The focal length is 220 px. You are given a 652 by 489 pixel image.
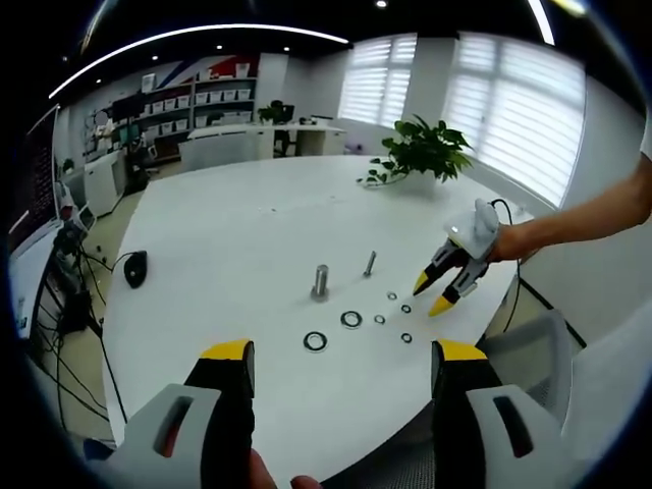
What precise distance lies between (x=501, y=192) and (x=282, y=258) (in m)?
2.466

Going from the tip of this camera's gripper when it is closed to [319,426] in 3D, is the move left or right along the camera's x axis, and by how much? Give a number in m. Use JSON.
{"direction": "left", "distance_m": 0.026}

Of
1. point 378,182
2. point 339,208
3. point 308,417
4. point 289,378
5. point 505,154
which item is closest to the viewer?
point 308,417

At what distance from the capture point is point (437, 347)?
94mm

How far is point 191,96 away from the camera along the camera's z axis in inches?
102.08

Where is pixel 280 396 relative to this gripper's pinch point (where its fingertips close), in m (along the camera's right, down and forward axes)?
(-0.077, 0.130, 0.108)

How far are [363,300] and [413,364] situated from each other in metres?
0.148

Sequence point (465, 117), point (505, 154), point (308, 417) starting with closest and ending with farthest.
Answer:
point (308, 417)
point (505, 154)
point (465, 117)

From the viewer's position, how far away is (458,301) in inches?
16.08

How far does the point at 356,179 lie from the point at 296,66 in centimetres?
489.2

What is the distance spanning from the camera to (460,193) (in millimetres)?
1156

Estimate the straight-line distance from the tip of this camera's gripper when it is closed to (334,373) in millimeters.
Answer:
188

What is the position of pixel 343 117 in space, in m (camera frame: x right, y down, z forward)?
(0.115, -2.501, 3.549)

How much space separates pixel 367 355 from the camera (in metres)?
0.295

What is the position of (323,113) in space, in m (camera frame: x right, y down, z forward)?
(-0.307, -2.926, 3.981)

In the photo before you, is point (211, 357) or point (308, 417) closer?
point (211, 357)

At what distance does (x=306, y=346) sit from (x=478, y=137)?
2.699 meters

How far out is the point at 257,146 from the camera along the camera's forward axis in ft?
3.204

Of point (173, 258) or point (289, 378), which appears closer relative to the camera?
point (289, 378)

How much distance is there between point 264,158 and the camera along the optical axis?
94.08 inches

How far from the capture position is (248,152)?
96.0 centimetres

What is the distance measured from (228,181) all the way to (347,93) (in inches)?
147.29

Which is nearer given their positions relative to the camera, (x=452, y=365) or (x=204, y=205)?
(x=452, y=365)

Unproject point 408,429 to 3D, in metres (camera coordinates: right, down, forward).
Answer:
(0.096, 0.245, 0.207)

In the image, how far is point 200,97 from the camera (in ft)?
8.977

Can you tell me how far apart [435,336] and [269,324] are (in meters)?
0.282

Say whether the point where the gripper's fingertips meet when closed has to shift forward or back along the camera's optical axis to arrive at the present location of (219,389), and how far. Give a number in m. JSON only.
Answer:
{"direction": "back", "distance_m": 0.054}
